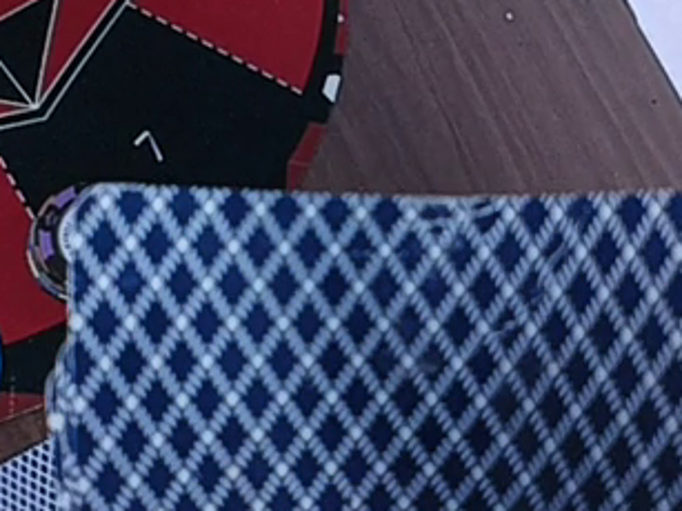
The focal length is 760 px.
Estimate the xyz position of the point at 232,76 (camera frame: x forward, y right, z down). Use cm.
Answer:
(32.0, -4.8, -7.8)

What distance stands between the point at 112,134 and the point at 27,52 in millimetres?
50

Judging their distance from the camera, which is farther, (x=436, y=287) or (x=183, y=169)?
(x=183, y=169)

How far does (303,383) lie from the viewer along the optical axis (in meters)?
0.057

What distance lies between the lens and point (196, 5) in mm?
324

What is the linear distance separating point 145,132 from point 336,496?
258 millimetres

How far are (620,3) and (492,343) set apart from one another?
1.697ft

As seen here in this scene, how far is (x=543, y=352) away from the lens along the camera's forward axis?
56 mm

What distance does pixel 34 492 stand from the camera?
23.2cm

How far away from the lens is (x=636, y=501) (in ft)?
0.171

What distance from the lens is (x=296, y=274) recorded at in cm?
5.7

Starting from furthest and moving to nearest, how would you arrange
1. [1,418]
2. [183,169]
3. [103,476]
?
[183,169], [1,418], [103,476]

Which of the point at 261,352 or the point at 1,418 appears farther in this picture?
the point at 1,418

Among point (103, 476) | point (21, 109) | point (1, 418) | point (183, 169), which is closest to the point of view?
point (103, 476)

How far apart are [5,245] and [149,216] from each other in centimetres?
22.5

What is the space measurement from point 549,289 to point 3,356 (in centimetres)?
23.0

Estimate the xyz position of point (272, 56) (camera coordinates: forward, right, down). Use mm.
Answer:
(334, -32, -90)

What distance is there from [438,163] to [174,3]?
0.481ft

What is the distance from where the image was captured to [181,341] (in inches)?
2.17

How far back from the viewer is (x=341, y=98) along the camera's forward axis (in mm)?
348

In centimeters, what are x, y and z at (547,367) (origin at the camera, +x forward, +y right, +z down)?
(5.6, 1.6, 0.9)

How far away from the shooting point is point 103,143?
28.3 centimetres
